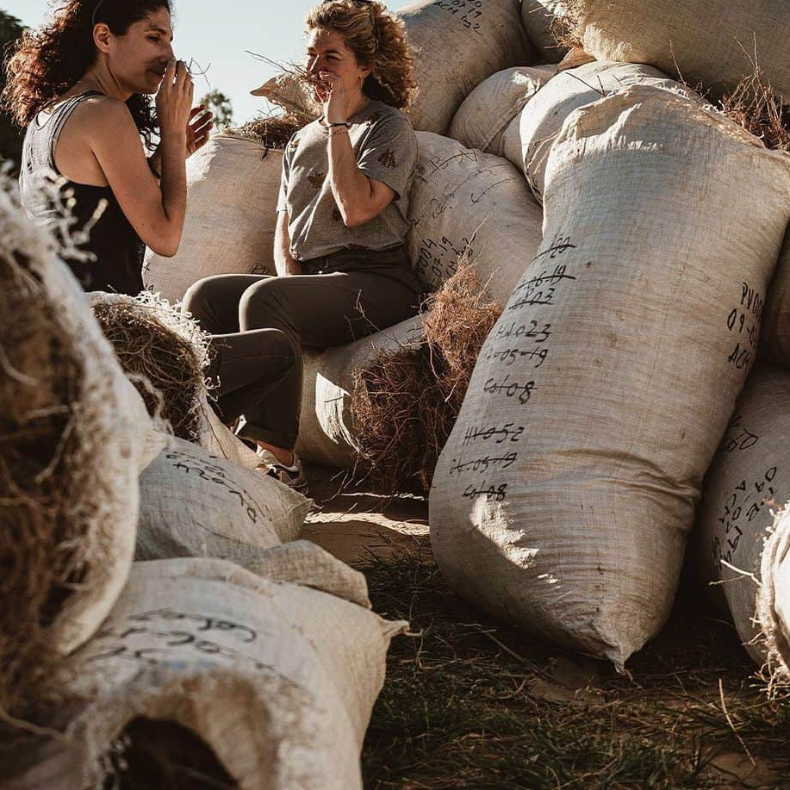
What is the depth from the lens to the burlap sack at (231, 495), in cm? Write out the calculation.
Edge pixels: (140, 501), (309, 501)
Actual size across the view: about 28.5 cm
Size in pixels = 309 - 140 = 169 px
Focal length: about 1130 px
Depth = focal length * actual size / size in pixels = 1130 * 28.5 / 169 = 190.6 cm
